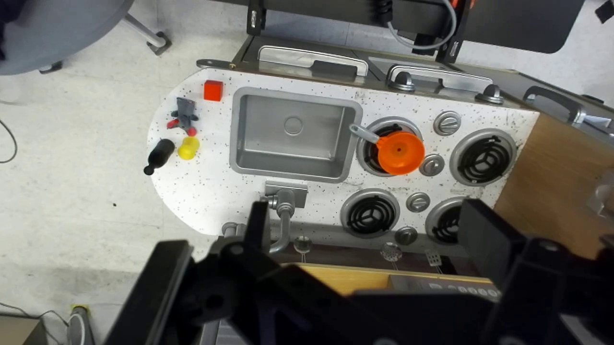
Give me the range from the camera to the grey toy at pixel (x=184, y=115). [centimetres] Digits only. 68.4
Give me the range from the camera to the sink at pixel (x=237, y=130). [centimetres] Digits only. 71.1
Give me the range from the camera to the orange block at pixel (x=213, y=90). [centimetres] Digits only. 64.7
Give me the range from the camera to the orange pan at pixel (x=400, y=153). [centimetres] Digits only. 69.7
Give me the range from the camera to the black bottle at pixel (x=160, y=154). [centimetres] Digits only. 69.7
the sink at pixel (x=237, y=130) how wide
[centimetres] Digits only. 25.4
